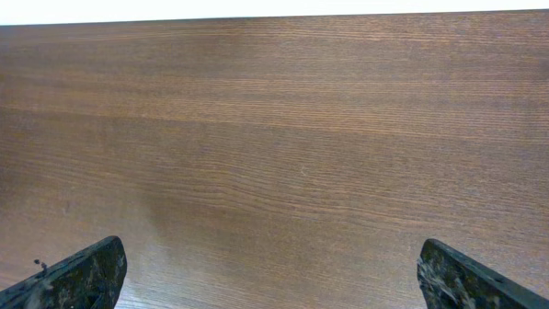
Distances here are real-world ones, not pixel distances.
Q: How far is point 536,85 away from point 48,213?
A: around 63.9 cm
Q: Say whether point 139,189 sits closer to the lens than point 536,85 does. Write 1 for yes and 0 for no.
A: 0
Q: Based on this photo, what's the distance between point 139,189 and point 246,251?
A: around 17.2 cm
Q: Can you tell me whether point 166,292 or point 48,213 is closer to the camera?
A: point 166,292
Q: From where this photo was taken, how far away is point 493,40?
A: around 32.4 cm
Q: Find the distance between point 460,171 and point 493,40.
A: around 15.0 cm
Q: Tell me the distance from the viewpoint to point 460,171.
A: around 31.4 cm
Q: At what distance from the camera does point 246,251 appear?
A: around 35.6 cm
